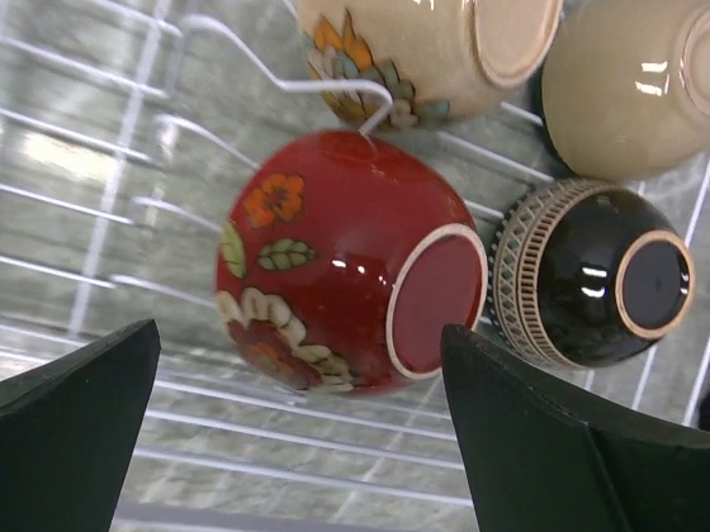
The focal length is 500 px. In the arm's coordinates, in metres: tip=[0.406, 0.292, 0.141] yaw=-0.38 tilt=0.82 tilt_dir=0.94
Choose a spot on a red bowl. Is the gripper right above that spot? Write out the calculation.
Red bowl: pixel (330, 276)
Going straight down, the gripper lands at: (282, 321)
Error right in the picture ≈ 0.015 m
Error up in the picture ≈ 0.017 m
Picture right, in the arm's axes = (cos(yaw), sin(yaw)) = (cos(-0.38), sin(-0.38)) = (0.929, -0.371)
Picture up, in the arm's axes = (-sin(yaw), cos(yaw)) = (0.371, 0.929)
Move = error right × picture right + error up × picture up = 0.015 × (0.929, -0.371) + 0.017 × (0.371, 0.929) = (0.020, 0.010) m
New position = tip + move = (0.406, 0.292) + (0.020, 0.010) = (0.426, 0.302) m
Length of the move = √(0.020² + 0.010²) = 0.022 m
Lined up (within 0.02 m)? 0.022 ≥ 0.02, so no
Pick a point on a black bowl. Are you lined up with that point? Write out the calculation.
Black bowl: pixel (590, 276)
Going straight down, the gripper lands at: (282, 321)
Error right in the picture ≈ 0.157 m
Error up in the picture ≈ 0.010 m
Picture right, in the arm's axes = (cos(yaw), sin(yaw)) = (cos(-0.38), sin(-0.38)) = (0.929, -0.371)
Picture up, in the arm's axes = (-sin(yaw), cos(yaw)) = (0.371, 0.929)
Move = error right × picture right + error up × picture up = 0.157 × (0.929, -0.371) + 0.010 × (0.371, 0.929) = (0.150, -0.049) m
New position = tip + move = (0.406, 0.292) + (0.150, -0.049) = (0.556, 0.243) m
Length of the move = √(0.150² + (-0.049)²) = 0.158 m
Lined up (within 0.02 m)? 0.158 ≥ 0.02, so no
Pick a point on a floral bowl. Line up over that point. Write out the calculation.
Floral bowl: pixel (419, 36)
Going straight down, the gripper lands at: (282, 321)
Error right in the picture ≈ 0.049 m
Error up in the picture ≈ 0.099 m
Picture right, in the arm's axes = (cos(yaw), sin(yaw)) = (cos(-0.38), sin(-0.38)) = (0.929, -0.371)
Picture up, in the arm's axes = (-sin(yaw), cos(yaw)) = (0.371, 0.929)
Move = error right × picture right + error up × picture up = 0.049 × (0.929, -0.371) + 0.099 × (0.371, 0.929) = (0.082, 0.074) m
New position = tip + move = (0.406, 0.292) + (0.082, 0.074) = (0.488, 0.366) m
Length of the move = √(0.082² + 0.074²) = 0.110 m
Lined up to begin with (within 0.02 m)? 0.110 ≥ 0.02, so no
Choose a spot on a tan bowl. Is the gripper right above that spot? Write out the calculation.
Tan bowl: pixel (621, 86)
Going straight down, the gripper lands at: (282, 321)
Error right in the picture ≈ 0.181 m
Error up in the picture ≈ 0.105 m
Picture right, in the arm's axes = (cos(yaw), sin(yaw)) = (cos(-0.38), sin(-0.38)) = (0.929, -0.371)
Picture up, in the arm's axes = (-sin(yaw), cos(yaw)) = (0.371, 0.929)
Move = error right × picture right + error up × picture up = 0.181 × (0.929, -0.371) + 0.105 × (0.371, 0.929) = (0.207, 0.030) m
New position = tip + move = (0.406, 0.292) + (0.207, 0.030) = (0.613, 0.322) m
Length of the move = √(0.207² + 0.030²) = 0.209 m
Lined up (within 0.02 m)? 0.209 ≥ 0.02, so no
